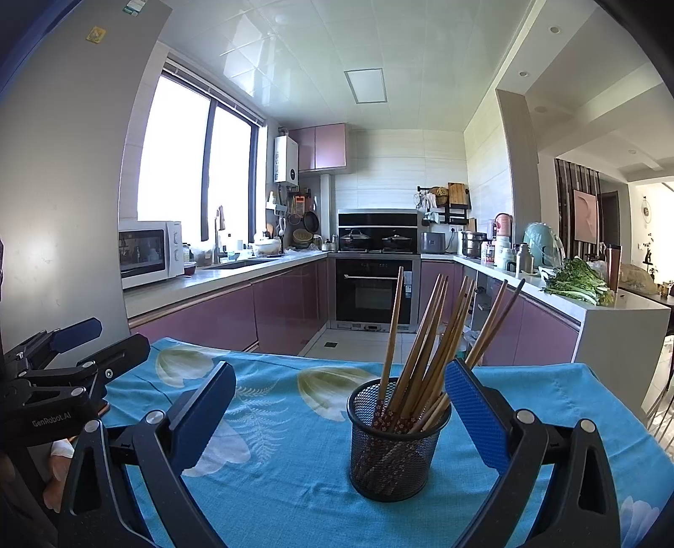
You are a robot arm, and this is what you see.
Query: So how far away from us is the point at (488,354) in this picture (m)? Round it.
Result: About 1.31 m
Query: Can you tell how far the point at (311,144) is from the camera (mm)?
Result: About 2612 mm
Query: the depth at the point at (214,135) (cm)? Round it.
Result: About 167 cm
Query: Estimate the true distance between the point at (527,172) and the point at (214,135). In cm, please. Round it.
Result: About 246 cm
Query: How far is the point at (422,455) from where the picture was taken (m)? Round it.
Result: About 0.17 m
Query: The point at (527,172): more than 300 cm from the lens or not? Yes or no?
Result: No
